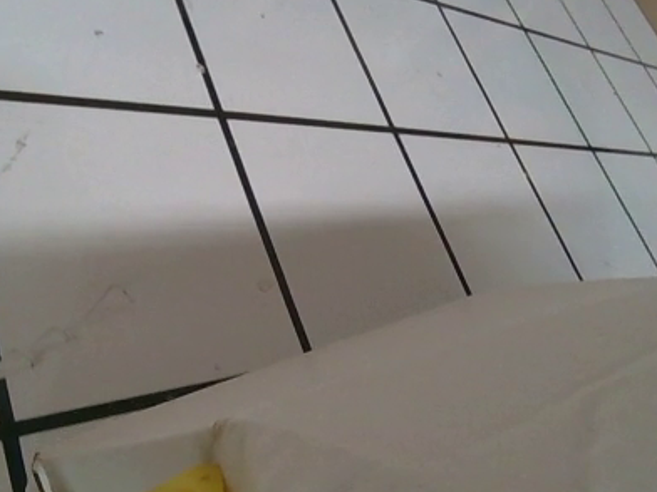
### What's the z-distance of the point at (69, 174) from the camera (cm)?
19.3 cm.

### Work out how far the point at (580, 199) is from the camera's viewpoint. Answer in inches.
16.2 in.

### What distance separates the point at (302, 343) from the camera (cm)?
22.0 cm.

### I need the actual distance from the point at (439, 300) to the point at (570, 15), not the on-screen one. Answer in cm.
38.8 cm.

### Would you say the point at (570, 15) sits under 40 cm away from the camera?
No.

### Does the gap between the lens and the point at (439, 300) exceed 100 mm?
Yes.

